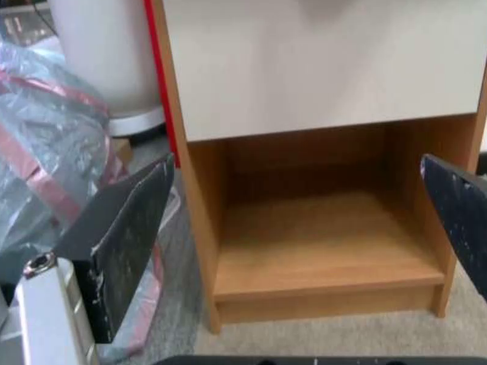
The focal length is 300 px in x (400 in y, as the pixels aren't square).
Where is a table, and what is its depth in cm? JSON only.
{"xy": [330, 76], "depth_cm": 34.2}
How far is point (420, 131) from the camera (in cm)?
52.4
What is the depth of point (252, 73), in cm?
34.1
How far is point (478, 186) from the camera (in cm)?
9.1
